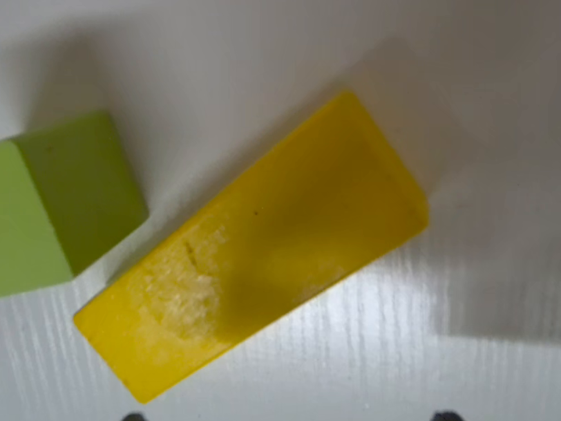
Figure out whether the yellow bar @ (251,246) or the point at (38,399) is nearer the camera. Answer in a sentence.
Looking at the point at (38,399) and the yellow bar @ (251,246), the camera sits closer to the yellow bar @ (251,246).

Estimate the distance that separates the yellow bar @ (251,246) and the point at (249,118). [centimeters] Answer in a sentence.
The distance of the yellow bar @ (251,246) from the point at (249,118) is about 2.9 cm.

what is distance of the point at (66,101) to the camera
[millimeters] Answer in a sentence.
The point at (66,101) lies at roughly 117 mm from the camera.

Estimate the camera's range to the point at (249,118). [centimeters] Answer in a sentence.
Measured from the camera, the point at (249,118) is 10.9 cm away.

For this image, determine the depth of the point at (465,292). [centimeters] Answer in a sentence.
The camera is separated from the point at (465,292) by 11.2 cm.

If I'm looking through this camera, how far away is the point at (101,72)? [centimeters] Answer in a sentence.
From where the picture was taken, the point at (101,72) is about 11.2 cm away.

